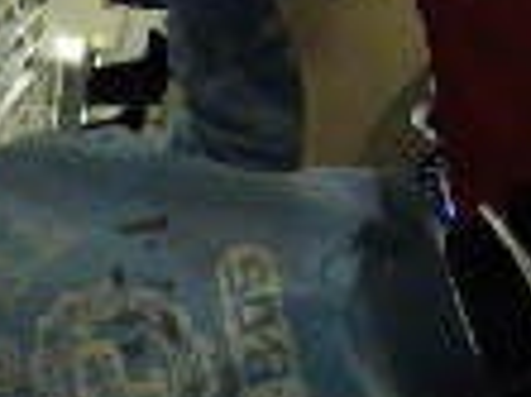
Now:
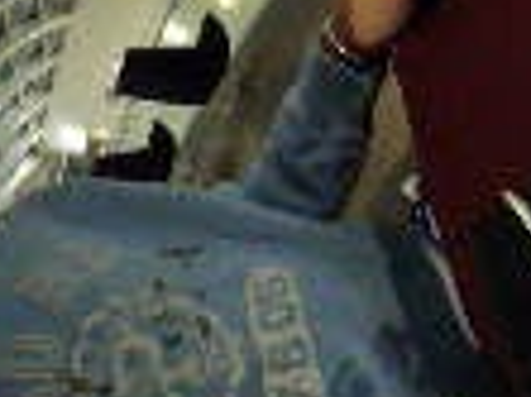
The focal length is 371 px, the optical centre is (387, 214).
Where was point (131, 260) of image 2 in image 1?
[89, 242]
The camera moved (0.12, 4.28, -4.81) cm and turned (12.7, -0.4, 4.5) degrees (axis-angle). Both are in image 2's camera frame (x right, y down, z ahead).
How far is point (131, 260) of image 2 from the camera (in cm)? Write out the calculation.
Same point in image 1: (89, 242)
Lens distortion: too large to triangulate
Depth by eye ≈ 26.9 cm
